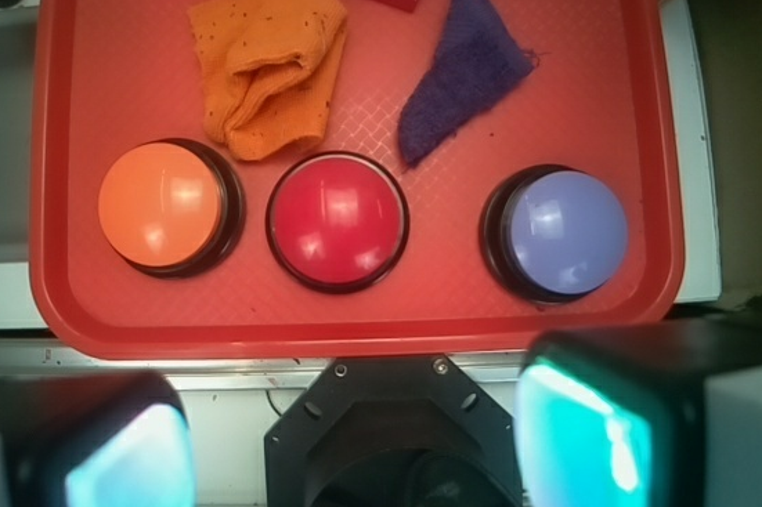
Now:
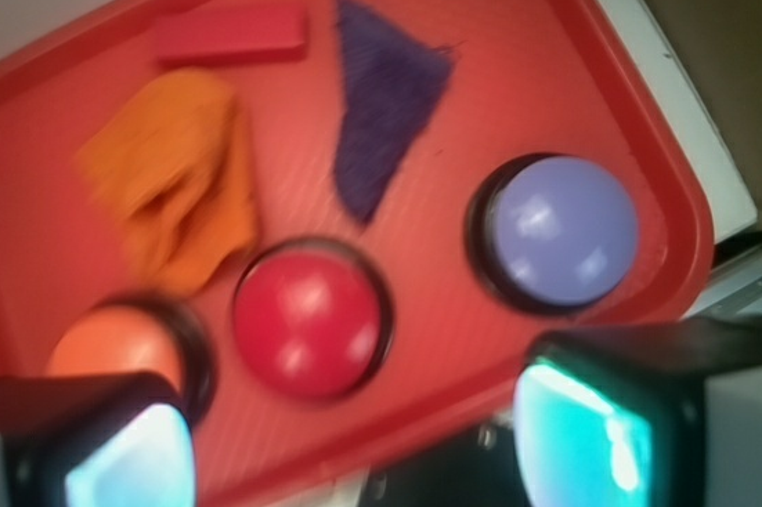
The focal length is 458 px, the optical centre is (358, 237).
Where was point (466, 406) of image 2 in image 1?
[432, 340]
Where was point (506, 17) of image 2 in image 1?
[590, 50]
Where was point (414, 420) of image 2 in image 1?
[385, 335]
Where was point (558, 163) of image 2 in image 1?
[583, 180]
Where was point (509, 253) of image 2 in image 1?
[516, 236]
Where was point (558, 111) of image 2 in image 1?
[598, 142]
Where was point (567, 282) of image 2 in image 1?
[550, 277]
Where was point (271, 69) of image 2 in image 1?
[382, 9]
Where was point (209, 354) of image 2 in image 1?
[239, 219]
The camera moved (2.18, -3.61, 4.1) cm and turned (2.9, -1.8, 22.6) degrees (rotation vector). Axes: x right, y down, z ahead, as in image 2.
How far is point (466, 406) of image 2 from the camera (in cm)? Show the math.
Match in image 1: (432, 340)
Lens distortion: small
With the camera's turn undone = (432, 340) rotated by (-2.9, 1.8, -22.6) degrees = (487, 325)
Parallax in y = 325 - 406 = -81 px
Pixels from centre = 325 - 237 = 88 px
Depth = (focal length × move down - pixels from centre × move ahead) / parallax = (458 × (-3.61) - 88 × 4.1) / (-81) = (-1653.38 - 360.8) / (-81) = -2014.18 / (-81) = 24.9 cm
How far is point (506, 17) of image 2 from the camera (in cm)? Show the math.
Match in image 1: (590, 50)
Lens distortion: too large to triangulate
Depth by eye ≈ 28.1 cm
